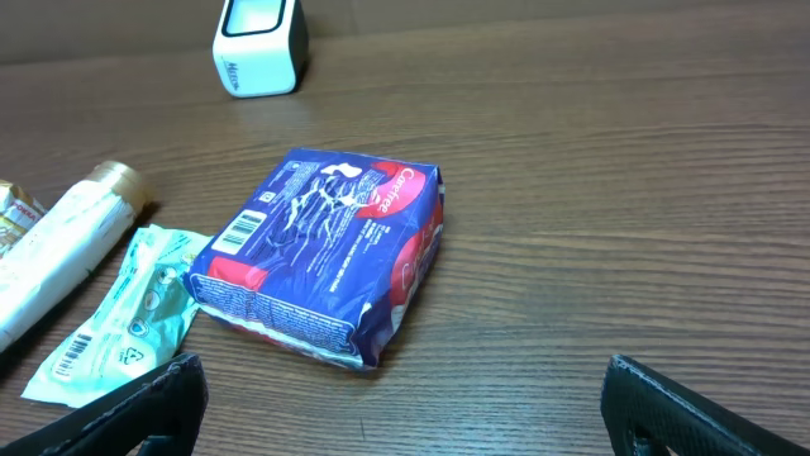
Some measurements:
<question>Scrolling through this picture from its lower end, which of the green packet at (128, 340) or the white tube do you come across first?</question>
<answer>the green packet</answer>
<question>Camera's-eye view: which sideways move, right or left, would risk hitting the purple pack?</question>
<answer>left</answer>
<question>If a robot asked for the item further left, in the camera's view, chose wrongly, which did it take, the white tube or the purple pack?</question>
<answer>the purple pack</answer>
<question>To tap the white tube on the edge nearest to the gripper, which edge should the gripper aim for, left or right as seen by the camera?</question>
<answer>right</answer>
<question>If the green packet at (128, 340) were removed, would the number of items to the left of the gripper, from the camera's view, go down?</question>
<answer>yes</answer>
